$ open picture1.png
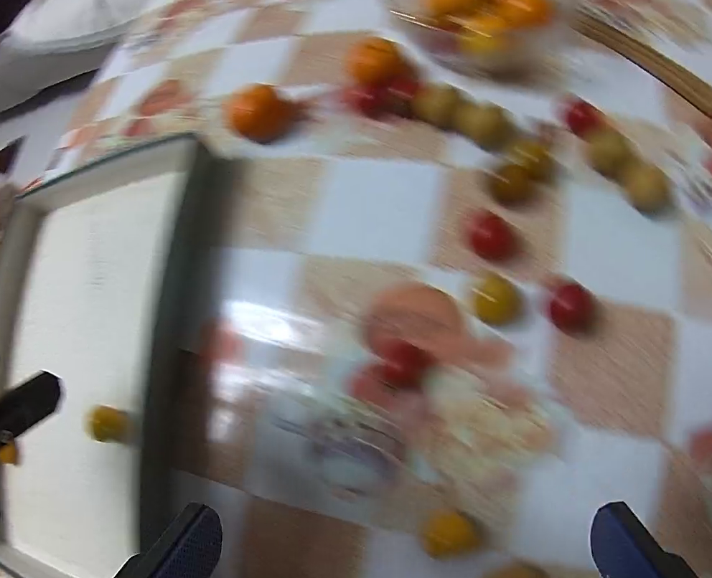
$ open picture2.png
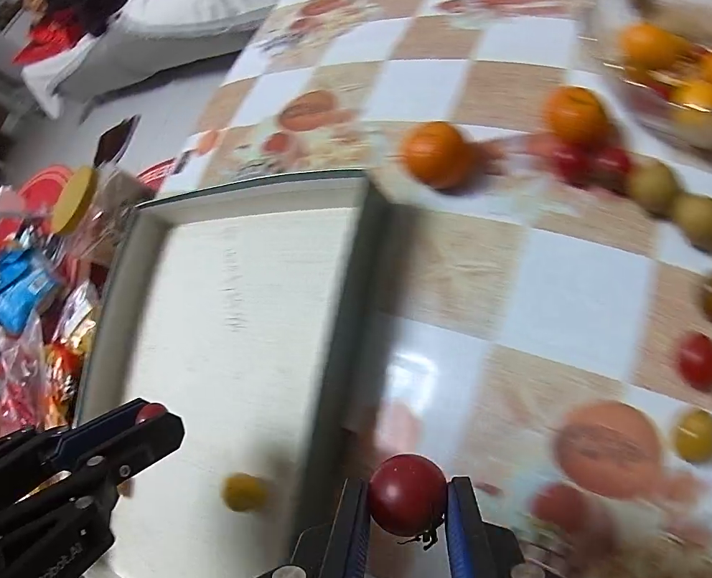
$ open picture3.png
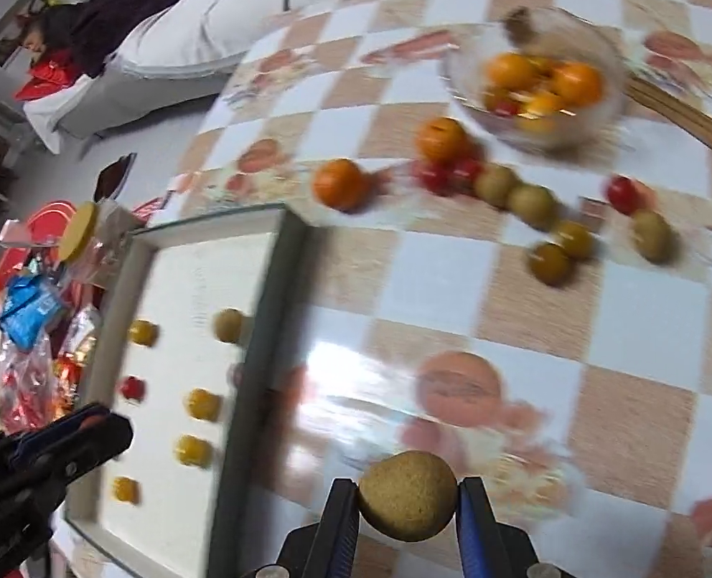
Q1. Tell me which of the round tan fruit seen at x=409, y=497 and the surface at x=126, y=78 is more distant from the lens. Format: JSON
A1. {"value": "surface at x=126, y=78"}

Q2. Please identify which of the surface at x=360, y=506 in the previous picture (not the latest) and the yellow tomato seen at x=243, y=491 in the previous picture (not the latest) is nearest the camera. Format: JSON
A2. {"value": "surface at x=360, y=506 in the previous picture (not the latest)"}

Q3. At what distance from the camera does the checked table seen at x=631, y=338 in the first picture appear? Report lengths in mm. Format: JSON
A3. {"value_mm": 179}

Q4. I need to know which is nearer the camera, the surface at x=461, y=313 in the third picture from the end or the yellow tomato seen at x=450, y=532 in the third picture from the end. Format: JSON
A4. {"value": "yellow tomato seen at x=450, y=532 in the third picture from the end"}

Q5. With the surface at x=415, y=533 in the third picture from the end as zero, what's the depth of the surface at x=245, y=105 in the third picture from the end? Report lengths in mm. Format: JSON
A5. {"value_mm": 77}

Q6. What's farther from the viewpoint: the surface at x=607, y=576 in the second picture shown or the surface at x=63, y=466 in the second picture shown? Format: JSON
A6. {"value": "surface at x=63, y=466 in the second picture shown"}

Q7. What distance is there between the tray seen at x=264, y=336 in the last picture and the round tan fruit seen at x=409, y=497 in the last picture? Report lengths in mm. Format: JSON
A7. {"value_mm": 205}

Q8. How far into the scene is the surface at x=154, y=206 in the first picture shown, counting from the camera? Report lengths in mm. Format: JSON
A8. {"value_mm": 278}

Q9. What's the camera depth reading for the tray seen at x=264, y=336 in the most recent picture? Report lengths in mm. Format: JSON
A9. {"value_mm": 290}

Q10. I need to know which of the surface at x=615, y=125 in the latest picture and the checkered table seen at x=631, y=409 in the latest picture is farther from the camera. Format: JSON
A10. {"value": "surface at x=615, y=125 in the latest picture"}

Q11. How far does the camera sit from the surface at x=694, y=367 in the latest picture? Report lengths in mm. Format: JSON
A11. {"value_mm": 179}

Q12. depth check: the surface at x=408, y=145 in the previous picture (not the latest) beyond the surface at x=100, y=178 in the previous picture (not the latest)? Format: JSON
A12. {"value": false}

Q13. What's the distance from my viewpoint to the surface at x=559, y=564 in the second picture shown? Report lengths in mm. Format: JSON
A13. {"value_mm": 147}

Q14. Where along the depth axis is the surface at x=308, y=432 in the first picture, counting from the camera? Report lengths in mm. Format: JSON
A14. {"value_mm": 203}

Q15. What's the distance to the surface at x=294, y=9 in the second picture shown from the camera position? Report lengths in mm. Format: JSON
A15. {"value_mm": 409}

